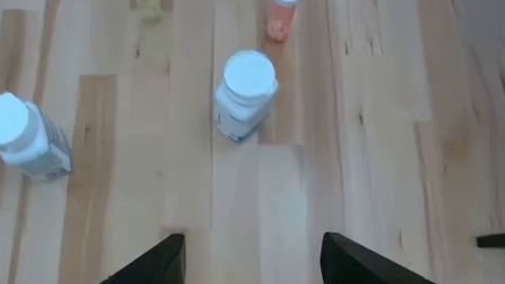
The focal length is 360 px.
Q: Suppose the white cap located at x=5, y=119 gets packed so it sits right over the small pale bottle located at x=282, y=12. In the photo, does the white cap located at x=5, y=119 move left or right?
A: Right.
Q: Hand placement for shoving the white cap located at x=5, y=119 toward the gripper: right or left side of it, from the camera's view?
A: Left.
